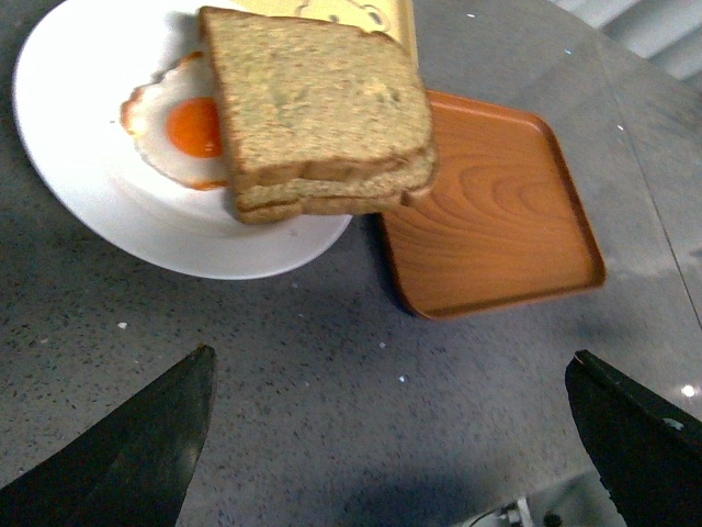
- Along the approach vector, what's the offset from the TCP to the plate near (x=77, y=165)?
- I'd say 15.1 cm.
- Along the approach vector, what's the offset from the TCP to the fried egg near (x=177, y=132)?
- I'd say 19.0 cm.
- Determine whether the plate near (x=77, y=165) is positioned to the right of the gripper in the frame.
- no
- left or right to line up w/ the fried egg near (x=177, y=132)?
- Pretty sure it's left.
